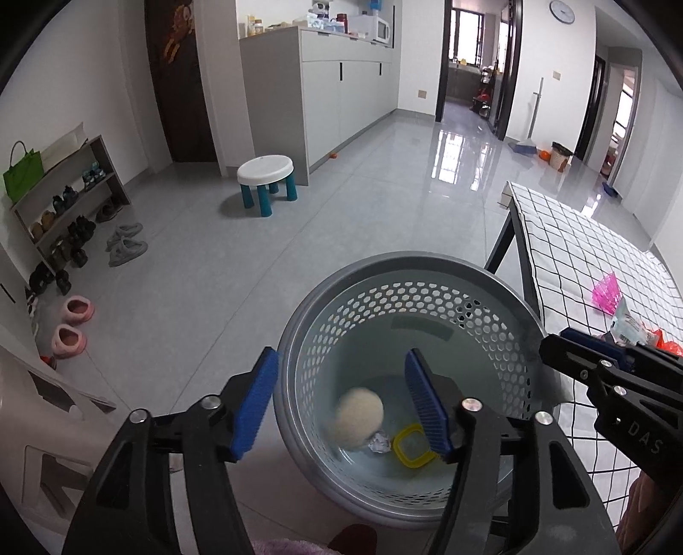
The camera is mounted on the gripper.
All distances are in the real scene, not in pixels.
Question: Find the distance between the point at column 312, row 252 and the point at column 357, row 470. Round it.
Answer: 76 centimetres

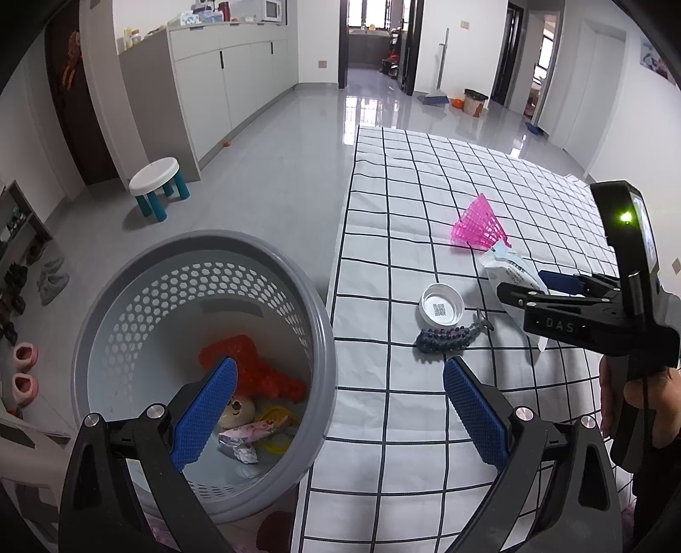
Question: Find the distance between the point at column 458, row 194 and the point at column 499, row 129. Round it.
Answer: 262 centimetres

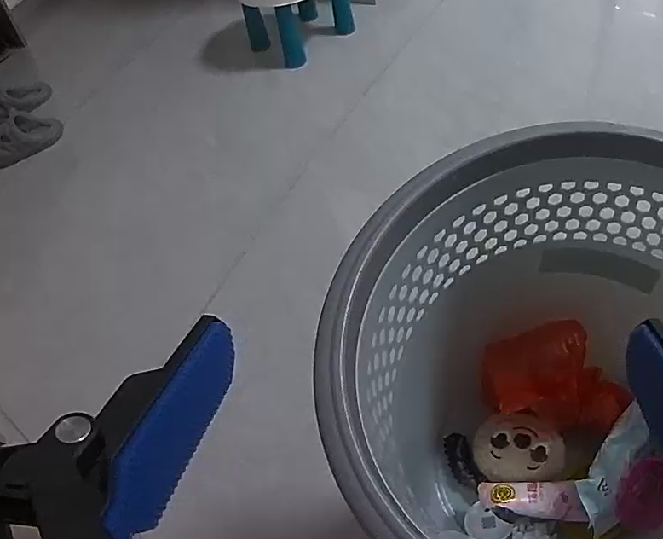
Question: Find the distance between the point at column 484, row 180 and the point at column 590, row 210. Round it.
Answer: 8 centimetres

